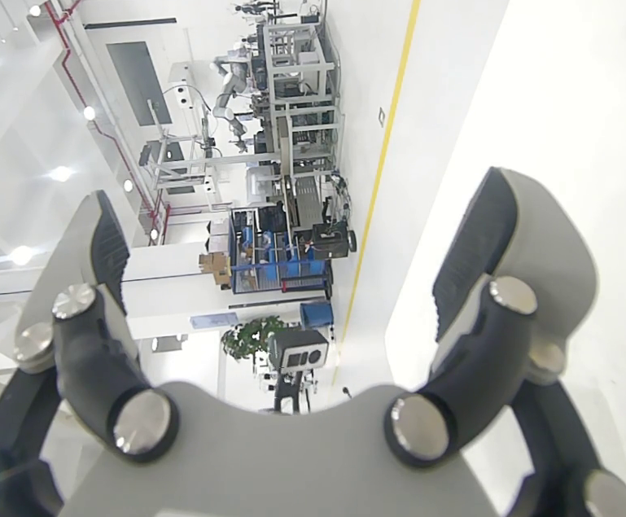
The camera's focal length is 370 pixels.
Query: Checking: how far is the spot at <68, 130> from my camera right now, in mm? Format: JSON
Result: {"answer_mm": 5077}
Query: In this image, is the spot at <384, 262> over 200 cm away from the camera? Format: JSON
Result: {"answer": true}
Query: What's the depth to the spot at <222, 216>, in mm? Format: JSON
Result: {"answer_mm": 6863}
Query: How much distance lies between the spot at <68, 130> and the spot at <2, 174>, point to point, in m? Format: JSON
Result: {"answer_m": 1.431}
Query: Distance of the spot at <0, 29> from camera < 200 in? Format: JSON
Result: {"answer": true}
